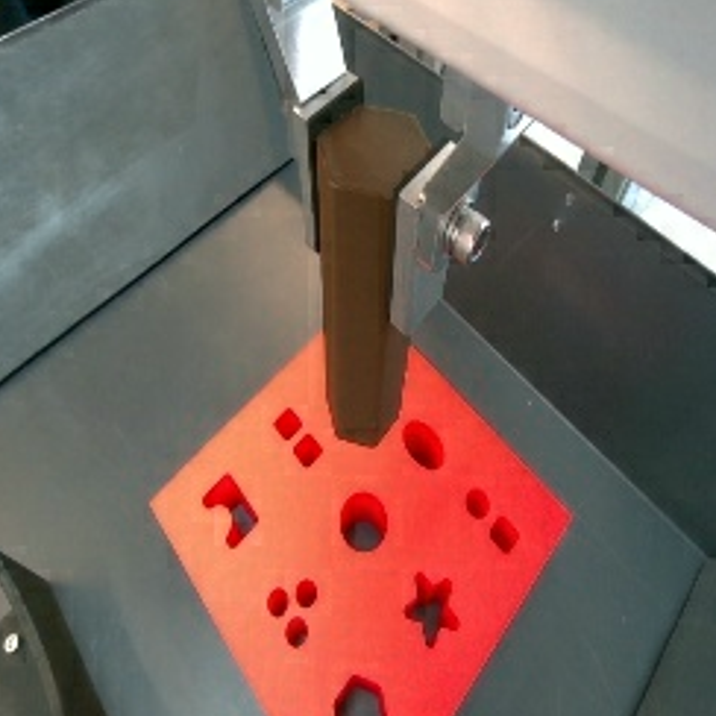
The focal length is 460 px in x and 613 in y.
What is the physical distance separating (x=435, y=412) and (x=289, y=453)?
0.12 meters

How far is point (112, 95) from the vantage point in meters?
0.48

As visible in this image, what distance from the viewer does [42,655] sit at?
290mm

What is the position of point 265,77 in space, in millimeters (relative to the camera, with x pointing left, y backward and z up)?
(115, -565, 262)

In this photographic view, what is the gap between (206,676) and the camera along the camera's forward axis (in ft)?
1.11

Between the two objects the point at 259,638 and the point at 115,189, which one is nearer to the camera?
the point at 259,638

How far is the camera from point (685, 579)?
37.7 cm

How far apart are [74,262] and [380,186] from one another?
1.505 ft

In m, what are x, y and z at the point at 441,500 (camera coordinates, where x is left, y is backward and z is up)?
(-0.063, -0.348, -0.081)

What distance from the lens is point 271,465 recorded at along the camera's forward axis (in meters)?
0.36

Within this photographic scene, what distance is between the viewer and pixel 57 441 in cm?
41.4

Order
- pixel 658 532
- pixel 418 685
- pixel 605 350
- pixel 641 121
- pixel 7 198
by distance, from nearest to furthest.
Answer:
pixel 641 121
pixel 418 685
pixel 605 350
pixel 658 532
pixel 7 198

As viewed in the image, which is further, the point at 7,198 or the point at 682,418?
the point at 7,198

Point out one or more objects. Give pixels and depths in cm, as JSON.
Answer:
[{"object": "peg", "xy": [362, 335], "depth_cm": 15.1}, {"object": "block", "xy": [435, 535], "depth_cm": 33.7}]

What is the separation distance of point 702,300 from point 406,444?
0.718 feet

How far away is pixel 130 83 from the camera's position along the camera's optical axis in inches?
19.08

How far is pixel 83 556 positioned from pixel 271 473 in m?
0.17

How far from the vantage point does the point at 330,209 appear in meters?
0.13
